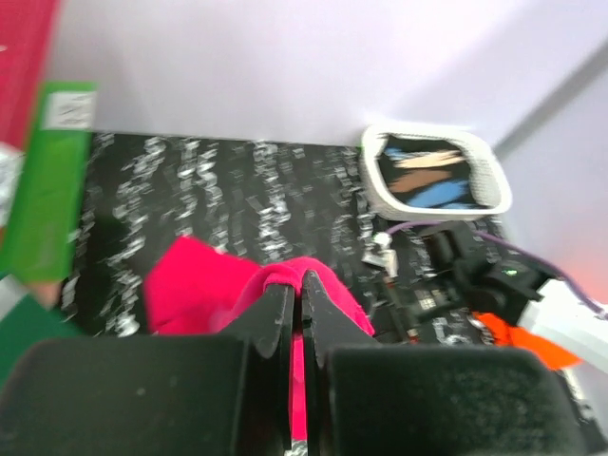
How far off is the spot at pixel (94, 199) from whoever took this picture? 68.3 cm
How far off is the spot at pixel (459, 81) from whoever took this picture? 78.9 cm
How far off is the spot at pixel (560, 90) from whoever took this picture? 84.9 cm
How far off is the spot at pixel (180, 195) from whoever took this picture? 73.6 cm
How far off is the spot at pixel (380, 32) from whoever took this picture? 65.4 cm
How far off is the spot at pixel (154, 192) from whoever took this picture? 72.4 cm
